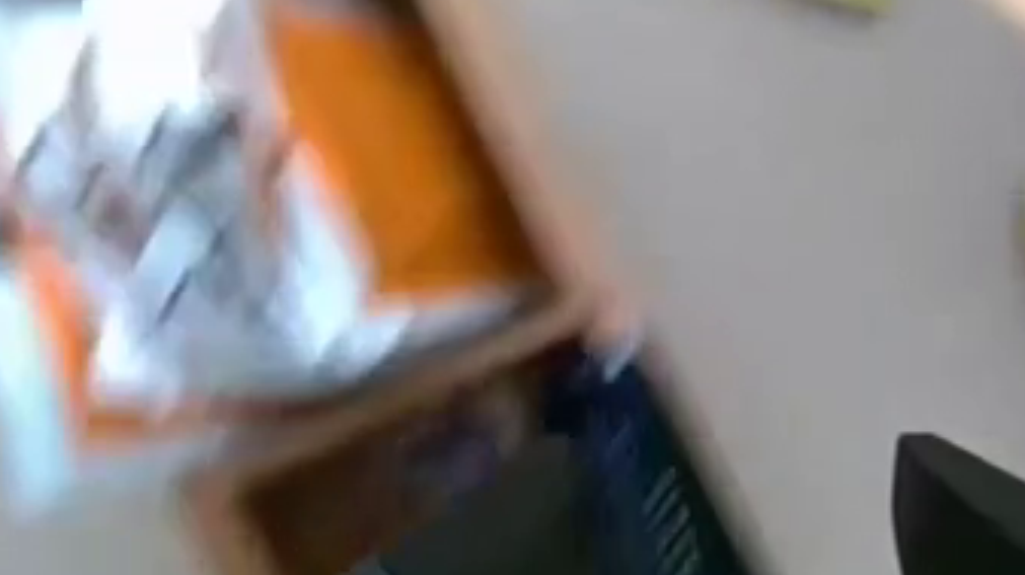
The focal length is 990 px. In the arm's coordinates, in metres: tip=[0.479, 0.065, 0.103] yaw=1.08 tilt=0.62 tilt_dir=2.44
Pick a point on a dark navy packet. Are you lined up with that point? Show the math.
Dark navy packet: at (667, 555)
Going straight down, the gripper lands at: (692, 501)
Gap right in the image ~ -0.004 m
Gap up in the image ~ -0.008 m
Image right, in the arm's axes = (cos(yaw), sin(yaw)) = (cos(1.08), sin(1.08)) = (0.471, 0.882)
Image up, in the arm's axes = (-sin(yaw), cos(yaw)) = (-0.882, 0.471)
Move = gap right * image right + gap up * image up = -0.004 * (0.471, 0.882) + (-0.008) * (-0.882, 0.471) = (0.005, -0.007) m
Goal = tip + move = (0.479, 0.065) + (0.005, -0.007) = (0.484, 0.058) m
Length of the move = sqrt(0.005**2 + (-0.007)**2) = 0.009 m
Lined up (within 0.02 m)? 0.009 < 0.02, so yes
